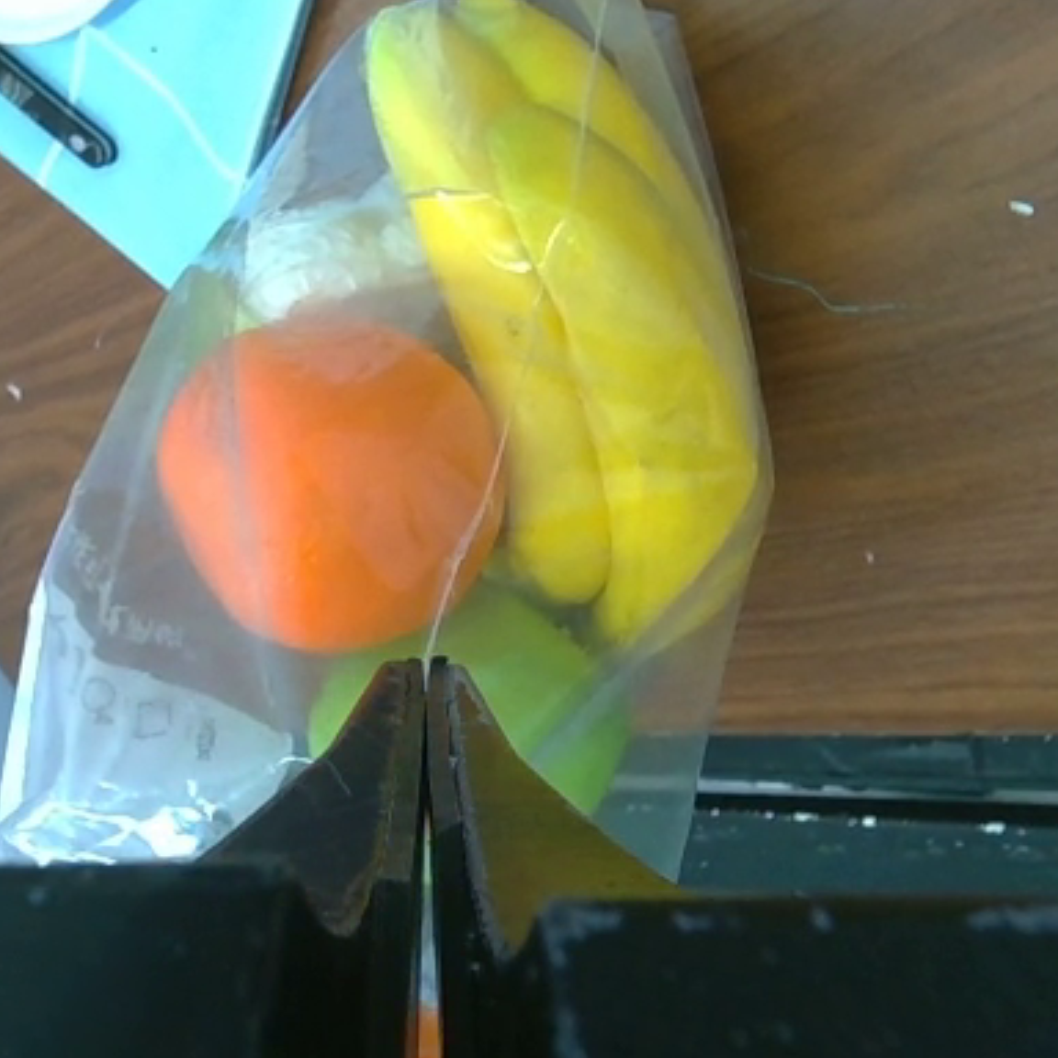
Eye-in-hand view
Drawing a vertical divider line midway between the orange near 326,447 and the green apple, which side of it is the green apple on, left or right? right
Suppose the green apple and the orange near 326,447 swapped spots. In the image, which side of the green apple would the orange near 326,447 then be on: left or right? right
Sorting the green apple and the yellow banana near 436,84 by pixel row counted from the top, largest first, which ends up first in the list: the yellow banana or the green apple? the green apple
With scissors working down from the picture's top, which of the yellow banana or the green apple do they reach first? the yellow banana
